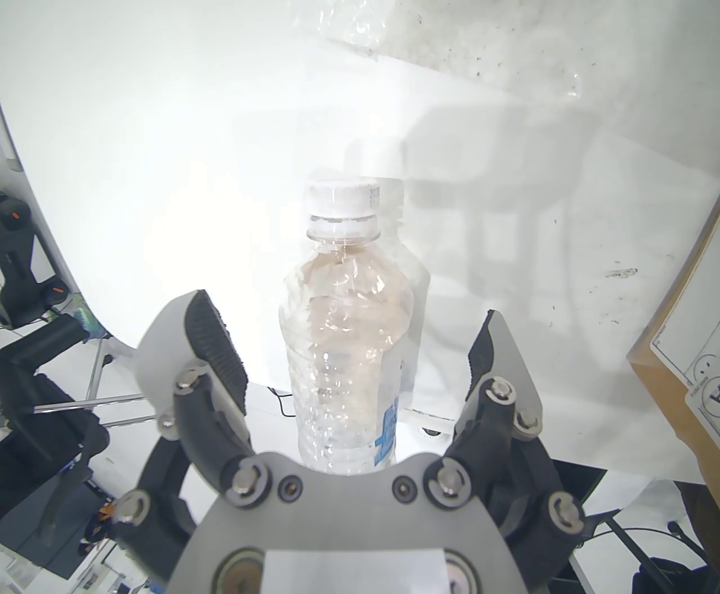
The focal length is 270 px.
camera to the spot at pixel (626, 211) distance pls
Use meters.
0.107 meters

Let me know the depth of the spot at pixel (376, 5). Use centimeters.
9.8 centimeters

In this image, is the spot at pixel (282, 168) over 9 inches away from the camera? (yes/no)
No

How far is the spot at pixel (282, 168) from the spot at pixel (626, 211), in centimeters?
16.2 centimeters

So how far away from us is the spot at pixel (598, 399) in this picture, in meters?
0.155 meters

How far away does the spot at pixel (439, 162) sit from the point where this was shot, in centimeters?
12.0 centimeters

